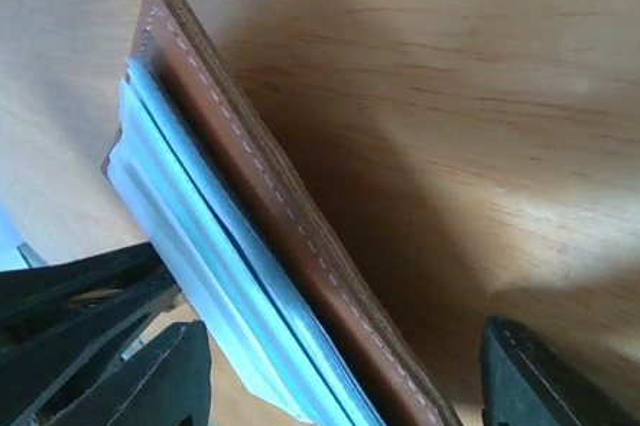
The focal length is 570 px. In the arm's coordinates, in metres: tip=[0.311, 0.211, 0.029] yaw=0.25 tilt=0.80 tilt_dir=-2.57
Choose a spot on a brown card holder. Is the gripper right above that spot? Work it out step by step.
Brown card holder: at (174, 46)
Spot straight below the gripper: (344, 351)
Offset right in the picture: about -0.033 m
Offset up in the picture: about 0.046 m
Picture right, in the arm's axes = (cos(yaw), sin(yaw)) = (cos(0.25), sin(0.25)) = (0.969, 0.247)
Picture up, in the arm's axes = (-sin(yaw), cos(yaw)) = (-0.247, 0.969)
Move = offset right * picture right + offset up * picture up = -0.033 * (0.969, 0.247) + 0.046 * (-0.247, 0.969) = (-0.043, 0.036) m
Target = tip + move = (0.311, 0.211) + (-0.043, 0.036) = (0.268, 0.247) m
Length of the move = sqrt((-0.043)^2 + 0.036^2) = 0.056 m
Lined up (within 0.02 m)? 0.056 >= 0.02, so no
